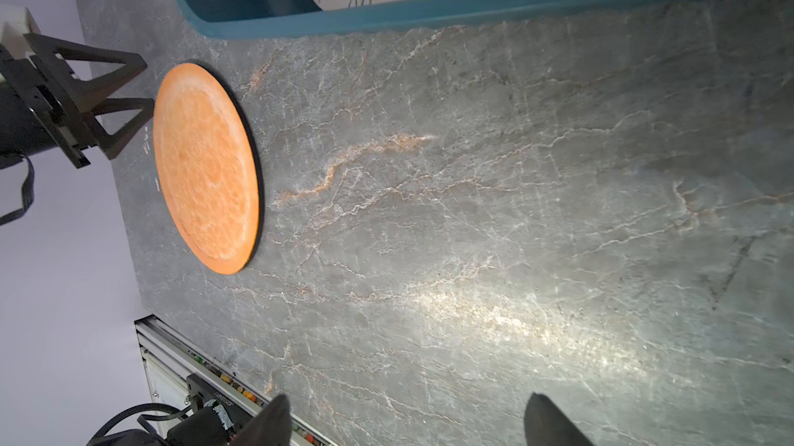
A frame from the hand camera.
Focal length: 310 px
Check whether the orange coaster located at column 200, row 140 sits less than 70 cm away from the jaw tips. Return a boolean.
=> True
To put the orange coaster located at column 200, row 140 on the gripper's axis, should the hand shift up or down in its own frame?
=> Up
